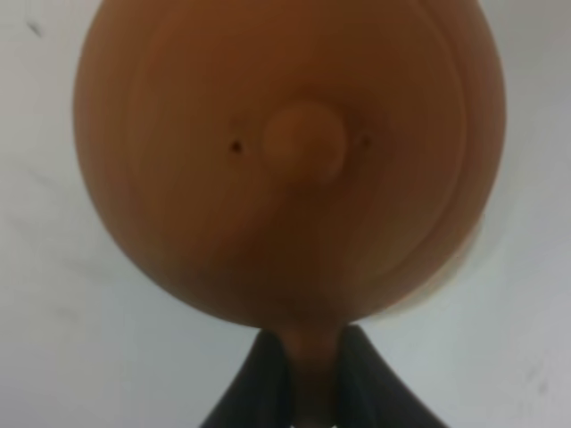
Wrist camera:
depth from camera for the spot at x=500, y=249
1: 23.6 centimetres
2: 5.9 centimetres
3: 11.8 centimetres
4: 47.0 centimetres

1: 23.6 centimetres

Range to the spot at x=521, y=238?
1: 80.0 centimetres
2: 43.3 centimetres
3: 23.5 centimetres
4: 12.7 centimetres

3: 23.5 centimetres

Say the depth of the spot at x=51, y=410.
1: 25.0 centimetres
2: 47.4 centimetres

1: 25.0 centimetres

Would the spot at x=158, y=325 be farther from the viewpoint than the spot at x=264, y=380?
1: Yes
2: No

1: Yes

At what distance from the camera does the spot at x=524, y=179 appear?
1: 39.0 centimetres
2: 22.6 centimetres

2: 22.6 centimetres

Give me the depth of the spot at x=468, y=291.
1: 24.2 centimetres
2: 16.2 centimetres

1: 24.2 centimetres

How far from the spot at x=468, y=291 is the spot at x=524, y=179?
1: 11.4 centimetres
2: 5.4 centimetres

2: 5.4 centimetres

